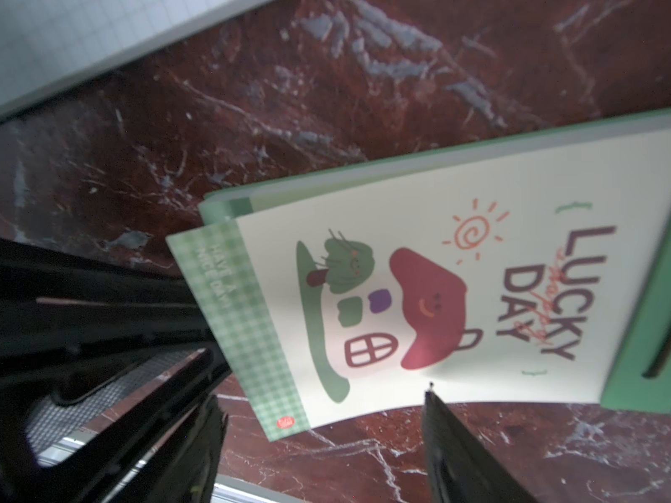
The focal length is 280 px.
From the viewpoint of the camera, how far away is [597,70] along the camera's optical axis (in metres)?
0.075

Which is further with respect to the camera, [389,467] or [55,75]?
[389,467]

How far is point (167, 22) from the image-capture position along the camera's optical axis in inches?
2.46

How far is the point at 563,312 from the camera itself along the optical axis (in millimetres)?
93

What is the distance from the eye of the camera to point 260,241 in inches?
3.08

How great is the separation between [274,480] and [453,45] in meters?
0.245

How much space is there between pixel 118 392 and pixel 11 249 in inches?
2.14

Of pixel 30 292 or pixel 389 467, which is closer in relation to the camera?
pixel 30 292

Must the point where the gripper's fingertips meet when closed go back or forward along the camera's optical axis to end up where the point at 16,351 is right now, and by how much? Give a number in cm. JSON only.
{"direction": "back", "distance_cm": 4.4}

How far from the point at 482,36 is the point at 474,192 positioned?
3.6 cm

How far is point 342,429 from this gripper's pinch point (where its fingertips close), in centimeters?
7.9

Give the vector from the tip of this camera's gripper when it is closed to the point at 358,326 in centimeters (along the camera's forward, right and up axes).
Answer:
(0.2, 1.3, 2.5)

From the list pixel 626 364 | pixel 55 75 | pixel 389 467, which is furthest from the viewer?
pixel 389 467

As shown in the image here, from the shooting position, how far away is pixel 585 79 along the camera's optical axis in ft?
0.248

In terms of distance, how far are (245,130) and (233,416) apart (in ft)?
0.494

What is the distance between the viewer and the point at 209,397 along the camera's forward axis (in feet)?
0.291

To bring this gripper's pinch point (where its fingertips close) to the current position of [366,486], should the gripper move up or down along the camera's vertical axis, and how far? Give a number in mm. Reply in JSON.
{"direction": "down", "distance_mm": 94}

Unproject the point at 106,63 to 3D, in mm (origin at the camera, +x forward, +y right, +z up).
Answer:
(70, -61, 46)

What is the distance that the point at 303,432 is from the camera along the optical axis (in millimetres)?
165

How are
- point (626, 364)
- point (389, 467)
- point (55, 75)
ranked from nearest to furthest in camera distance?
point (55, 75) < point (626, 364) < point (389, 467)

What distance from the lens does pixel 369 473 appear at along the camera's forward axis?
18.2 cm

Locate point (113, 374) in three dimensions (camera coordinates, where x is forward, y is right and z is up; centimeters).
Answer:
(9.5, -7.8, -4.0)

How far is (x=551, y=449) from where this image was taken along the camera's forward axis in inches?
6.04

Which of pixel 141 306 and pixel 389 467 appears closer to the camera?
pixel 141 306

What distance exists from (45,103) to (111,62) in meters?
0.038

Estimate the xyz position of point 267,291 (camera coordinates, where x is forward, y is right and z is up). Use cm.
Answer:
(8.5, -2.1, -1.1)

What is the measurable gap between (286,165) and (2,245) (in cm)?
8.5
